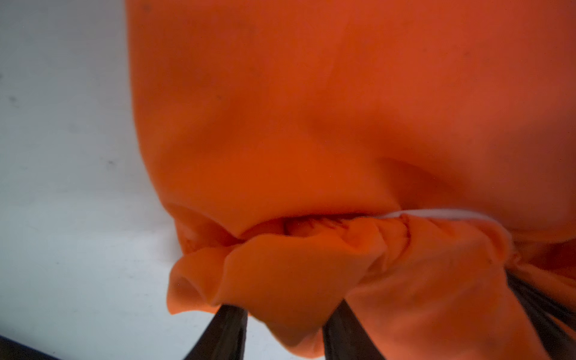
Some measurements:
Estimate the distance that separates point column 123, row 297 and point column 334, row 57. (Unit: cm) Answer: 16.6 cm
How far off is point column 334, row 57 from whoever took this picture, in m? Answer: 0.068 m
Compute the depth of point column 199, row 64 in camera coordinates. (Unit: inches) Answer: 2.7 in
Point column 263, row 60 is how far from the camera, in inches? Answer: 2.7 in
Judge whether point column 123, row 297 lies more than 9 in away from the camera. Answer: No
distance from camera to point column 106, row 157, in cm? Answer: 8.4 cm
